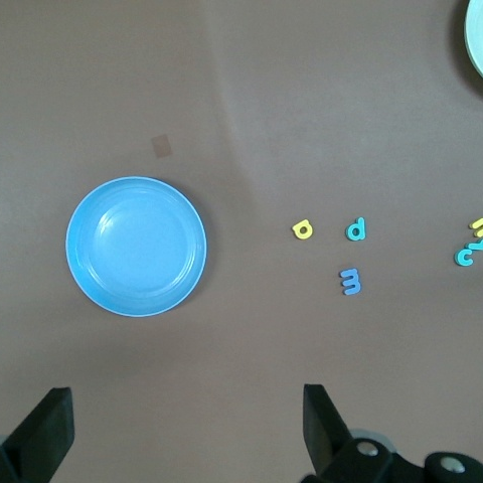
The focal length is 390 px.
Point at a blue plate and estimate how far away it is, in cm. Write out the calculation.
Location: (136, 242)
Edges: (66, 247), (205, 247)
Apparent size = 205 - 66 = 139 px
Physical size ≈ 19.6 cm
Distance = focal length · physical size / apparent size = 390 · 19.6 / 139 = 55.0 cm
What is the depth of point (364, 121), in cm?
54.7
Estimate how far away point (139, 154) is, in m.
0.557
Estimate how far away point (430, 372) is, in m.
0.584
